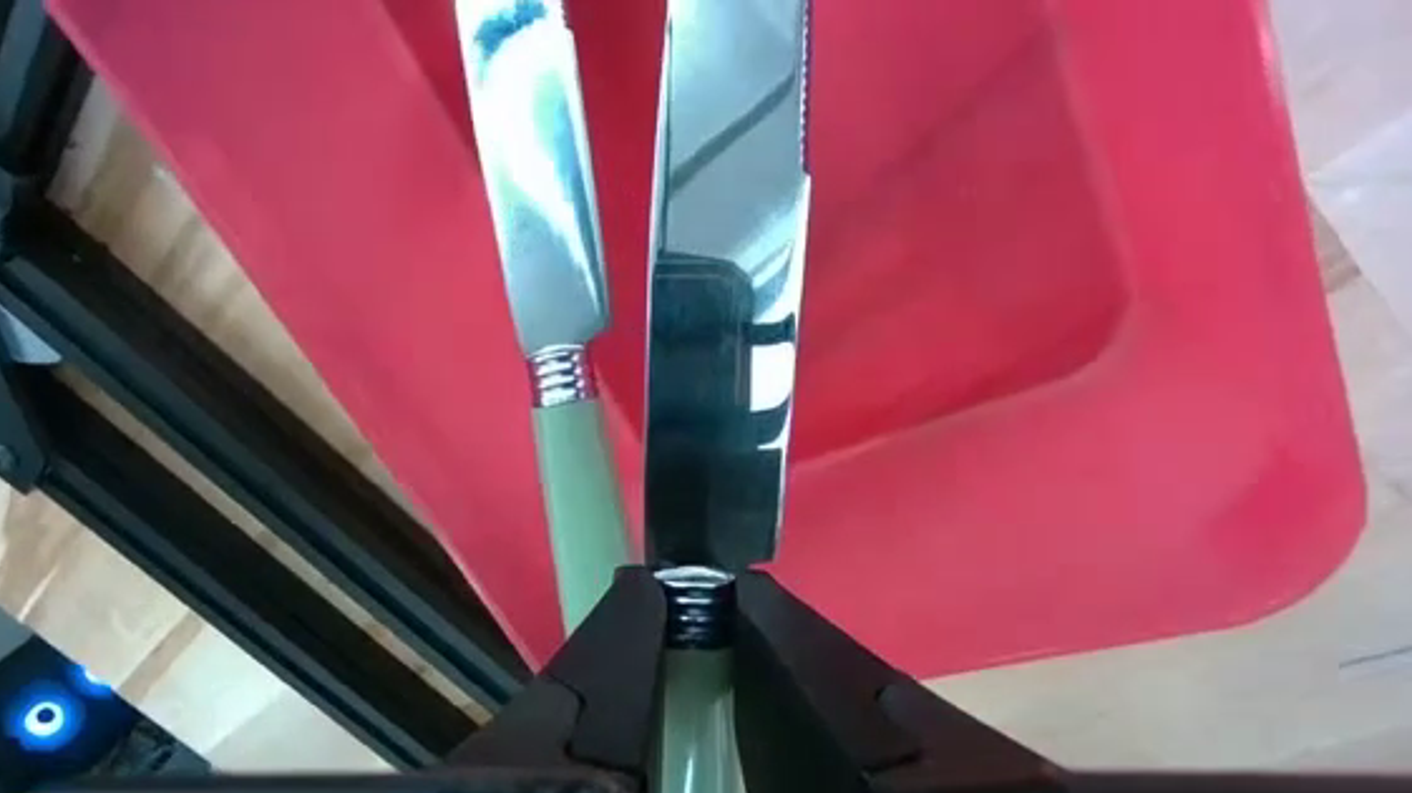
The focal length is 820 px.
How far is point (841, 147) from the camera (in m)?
0.153
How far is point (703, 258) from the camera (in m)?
0.099
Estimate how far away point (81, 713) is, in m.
1.400
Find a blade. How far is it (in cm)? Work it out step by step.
Location: (728, 167)
Endpoints: (653, 280), (802, 287)
Span in pixels = √((802 − 653)² + (287 − 280)²) = 149 px
True span ≈ 1.8 cm
Distance from the camera = focal length × true span / span in pixels = 820 × 1.8 / 149 = 9.9 cm
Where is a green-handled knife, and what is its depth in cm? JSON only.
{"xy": [527, 114], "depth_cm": 12.2}
